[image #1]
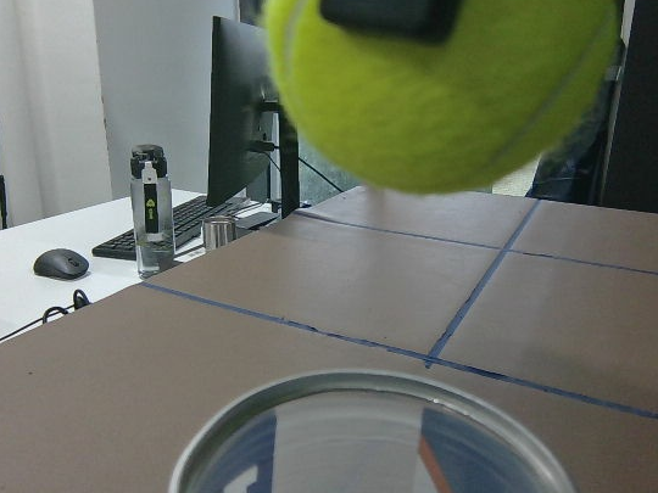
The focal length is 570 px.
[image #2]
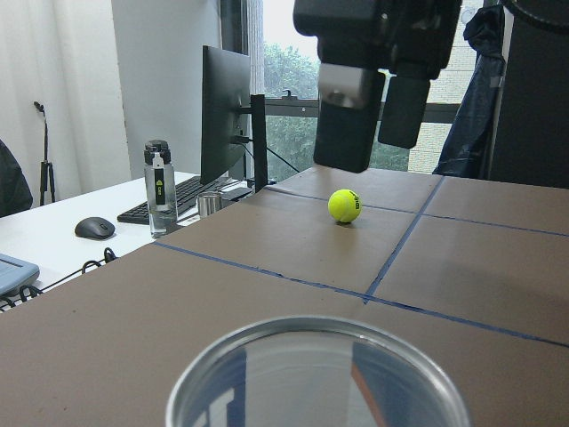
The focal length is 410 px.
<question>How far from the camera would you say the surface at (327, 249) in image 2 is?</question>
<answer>Somewhere near 728 millimeters.</answer>
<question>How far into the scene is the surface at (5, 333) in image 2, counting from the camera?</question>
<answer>That's 488 millimeters.</answer>
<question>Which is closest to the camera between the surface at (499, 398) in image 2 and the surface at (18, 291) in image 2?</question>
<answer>I'd say the surface at (499, 398) in image 2.</answer>
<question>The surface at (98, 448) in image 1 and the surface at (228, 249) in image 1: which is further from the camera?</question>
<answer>The surface at (228, 249) in image 1 is farther.</answer>
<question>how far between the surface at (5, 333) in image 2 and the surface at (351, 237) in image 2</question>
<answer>Around 553 millimeters.</answer>
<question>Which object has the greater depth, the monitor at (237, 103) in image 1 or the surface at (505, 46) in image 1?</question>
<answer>the monitor at (237, 103) in image 1</answer>
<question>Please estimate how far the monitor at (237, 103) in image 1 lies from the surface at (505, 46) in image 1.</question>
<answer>My estimate is 960 millimeters.</answer>
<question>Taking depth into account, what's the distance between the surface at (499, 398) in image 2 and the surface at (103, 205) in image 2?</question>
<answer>About 1188 millimeters, straight-line.</answer>
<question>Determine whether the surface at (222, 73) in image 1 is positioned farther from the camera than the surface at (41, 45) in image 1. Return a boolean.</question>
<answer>False</answer>
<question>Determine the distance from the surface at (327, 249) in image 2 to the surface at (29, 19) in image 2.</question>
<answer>About 2333 millimeters apart.</answer>
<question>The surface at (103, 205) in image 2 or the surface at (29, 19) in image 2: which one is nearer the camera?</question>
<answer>The surface at (103, 205) in image 2 is closer.</answer>
